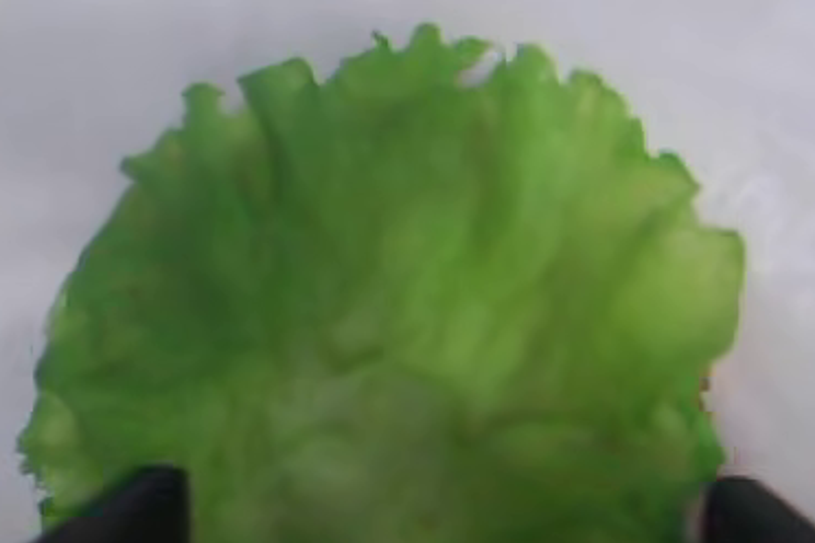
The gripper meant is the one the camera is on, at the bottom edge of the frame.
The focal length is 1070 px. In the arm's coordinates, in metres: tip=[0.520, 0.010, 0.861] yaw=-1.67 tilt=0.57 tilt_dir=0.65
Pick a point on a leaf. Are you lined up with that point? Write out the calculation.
Leaf: pixel (391, 388)
Going straight down, the gripper lands at: (521, 499)
Gap right in the image ≈ -0.019 m
Gap up in the image ≈ 0.014 m
Image right, in the arm's axes = (cos(yaw), sin(yaw)) = (cos(-1.67), sin(-1.67)) = (-0.099, -0.995)
Image up, in the arm's axes = (-sin(yaw), cos(yaw)) = (0.995, -0.099)
Move = gap right × image right + gap up × image up = -0.019 × (-0.099, -0.995) + 0.014 × (0.995, -0.099) = (0.016, 0.018) m
Target = tip + move = (0.520, 0.010) + (0.016, 0.018) = (0.536, 0.028) m
Length of the move = √(0.016² + 0.018²) = 0.024 m
Lined up (within 0.02 m)? 0.024 ≥ 0.02, so no
